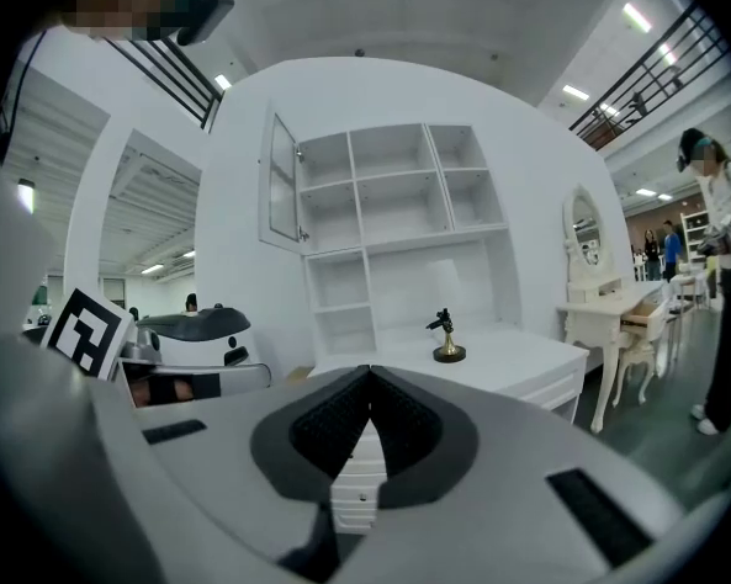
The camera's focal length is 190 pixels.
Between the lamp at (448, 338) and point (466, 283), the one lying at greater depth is point (466, 283).
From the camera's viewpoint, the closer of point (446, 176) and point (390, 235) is point (446, 176).
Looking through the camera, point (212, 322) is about 68.9 cm away.
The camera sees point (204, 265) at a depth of 119.6 cm.
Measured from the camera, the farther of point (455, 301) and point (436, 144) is point (436, 144).
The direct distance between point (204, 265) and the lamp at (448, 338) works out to 171.5 cm.
